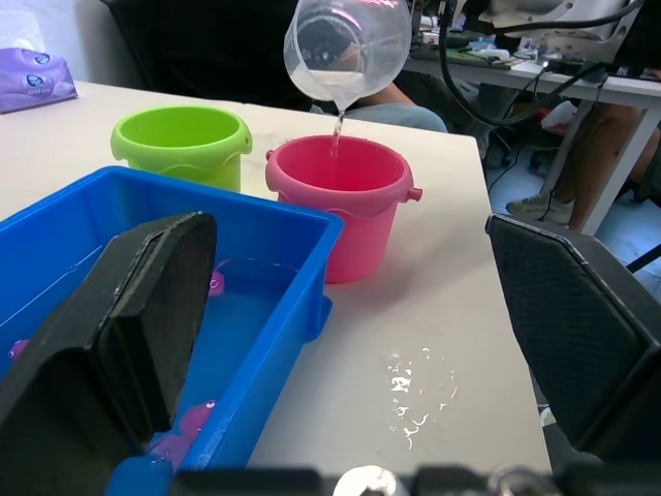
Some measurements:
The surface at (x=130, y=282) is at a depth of 6 cm.
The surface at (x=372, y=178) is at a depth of 36 cm.
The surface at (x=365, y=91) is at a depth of 32 cm.
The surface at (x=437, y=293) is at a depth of 34 cm.
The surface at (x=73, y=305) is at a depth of 6 cm.
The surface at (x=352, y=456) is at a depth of 22 cm.
